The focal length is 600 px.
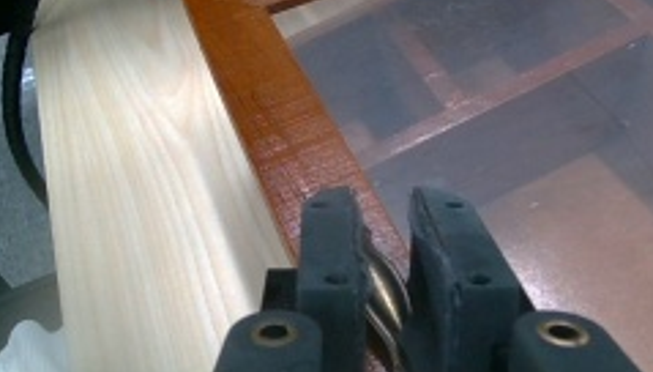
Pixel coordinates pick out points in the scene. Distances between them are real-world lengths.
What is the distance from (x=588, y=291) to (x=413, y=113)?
75 mm

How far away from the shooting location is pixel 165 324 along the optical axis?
0.224 meters

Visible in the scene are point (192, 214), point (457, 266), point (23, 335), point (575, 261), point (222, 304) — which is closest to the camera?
point (457, 266)

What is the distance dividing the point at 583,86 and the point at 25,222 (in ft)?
4.153

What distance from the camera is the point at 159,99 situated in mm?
299

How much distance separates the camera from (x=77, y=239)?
25.9cm

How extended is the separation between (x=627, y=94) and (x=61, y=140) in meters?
0.255

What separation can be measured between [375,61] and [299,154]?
0.178 ft

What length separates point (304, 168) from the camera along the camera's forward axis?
0.545 ft

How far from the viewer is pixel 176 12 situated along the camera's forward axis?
1.117 ft

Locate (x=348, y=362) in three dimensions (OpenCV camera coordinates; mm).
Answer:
(3, 24, 80)

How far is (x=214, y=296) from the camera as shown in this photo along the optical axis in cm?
22.5

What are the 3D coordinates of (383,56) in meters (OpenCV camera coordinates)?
(0.020, -0.044, 0.205)

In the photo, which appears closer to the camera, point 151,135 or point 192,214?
point 192,214

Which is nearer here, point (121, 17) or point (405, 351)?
point (405, 351)

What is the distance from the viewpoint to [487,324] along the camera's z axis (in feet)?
0.255

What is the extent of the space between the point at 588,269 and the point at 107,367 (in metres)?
0.169

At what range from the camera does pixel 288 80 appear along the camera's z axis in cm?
18.9

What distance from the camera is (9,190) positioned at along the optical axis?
130.6 cm

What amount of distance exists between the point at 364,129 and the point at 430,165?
2.4cm

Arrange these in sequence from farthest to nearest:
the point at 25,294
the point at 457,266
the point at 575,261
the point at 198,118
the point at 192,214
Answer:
the point at 25,294, the point at 198,118, the point at 192,214, the point at 575,261, the point at 457,266

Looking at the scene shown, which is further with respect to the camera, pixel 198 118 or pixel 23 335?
pixel 23 335

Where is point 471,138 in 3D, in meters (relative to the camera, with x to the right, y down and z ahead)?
(0.045, -0.015, 0.184)
